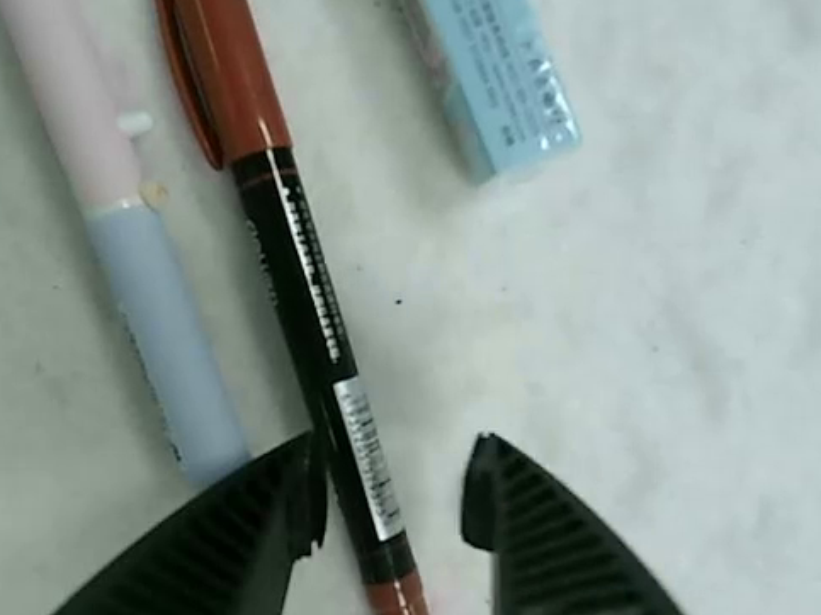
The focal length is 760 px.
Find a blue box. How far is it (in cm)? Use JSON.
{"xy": [480, 48], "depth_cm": 13.6}
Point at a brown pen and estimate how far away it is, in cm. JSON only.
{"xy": [320, 347], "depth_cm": 14.0}
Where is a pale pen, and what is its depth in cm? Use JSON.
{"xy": [133, 277], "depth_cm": 13.7}
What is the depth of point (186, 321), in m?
0.14
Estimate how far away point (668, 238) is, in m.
0.15
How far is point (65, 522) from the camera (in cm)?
14.9
